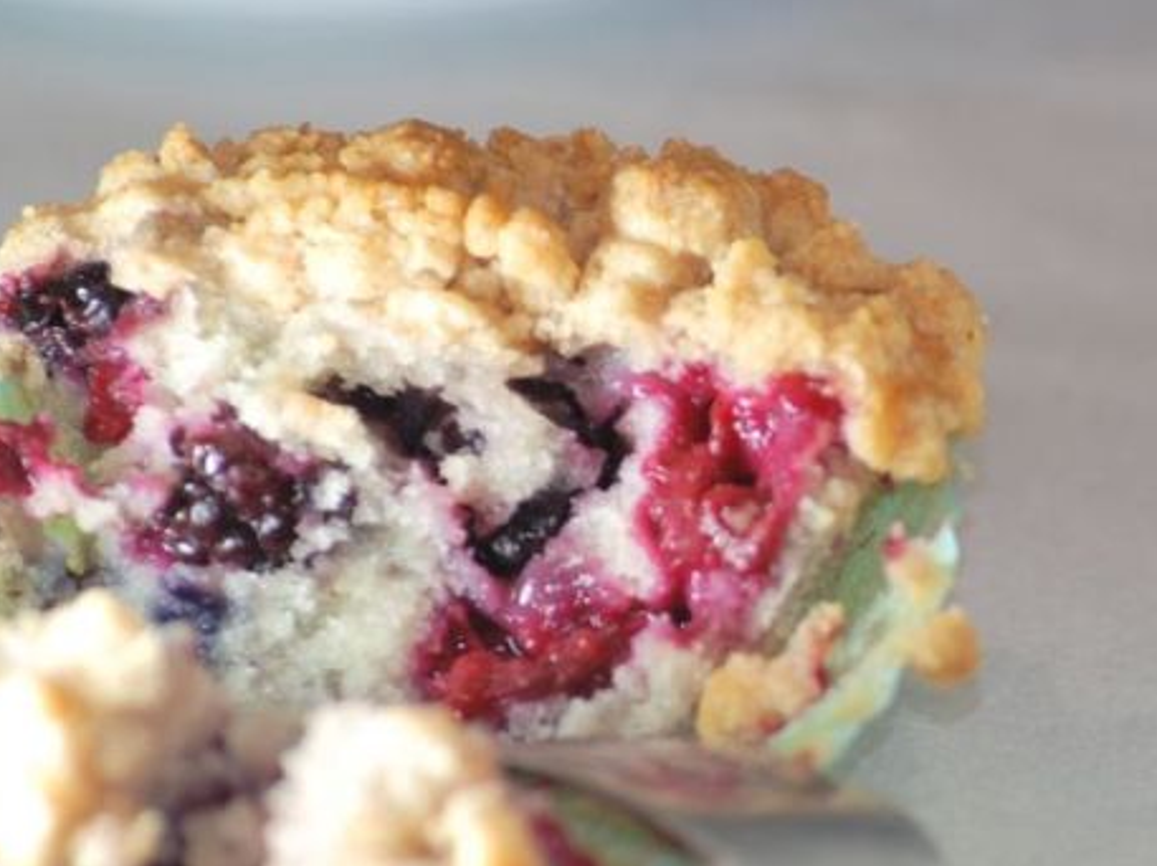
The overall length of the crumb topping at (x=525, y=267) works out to 6.3 centimeters.
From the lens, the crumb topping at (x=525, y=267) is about 30.6 centimeters away.
